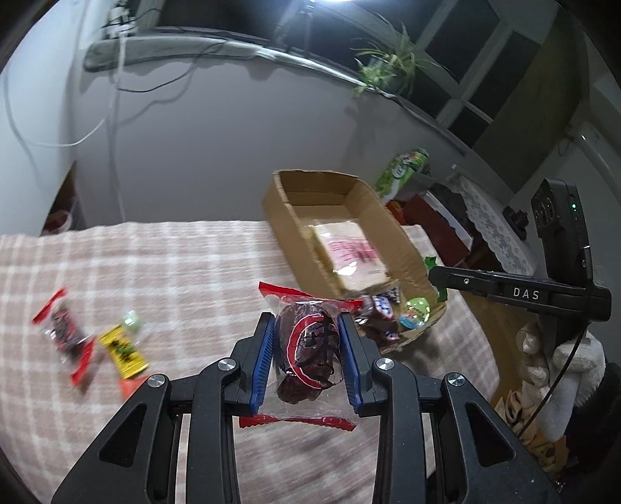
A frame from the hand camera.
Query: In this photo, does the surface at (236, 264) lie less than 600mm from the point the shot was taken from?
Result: yes
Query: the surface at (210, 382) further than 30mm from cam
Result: yes
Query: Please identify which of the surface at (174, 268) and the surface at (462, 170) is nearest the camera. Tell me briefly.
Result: The surface at (174, 268), it seems.
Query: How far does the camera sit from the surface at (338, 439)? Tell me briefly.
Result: Depth: 184mm.
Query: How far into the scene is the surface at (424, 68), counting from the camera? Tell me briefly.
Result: Estimated at 1184mm.
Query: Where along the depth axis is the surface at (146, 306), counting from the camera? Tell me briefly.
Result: 194mm.
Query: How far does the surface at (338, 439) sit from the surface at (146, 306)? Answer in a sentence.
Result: The distance is about 231mm.
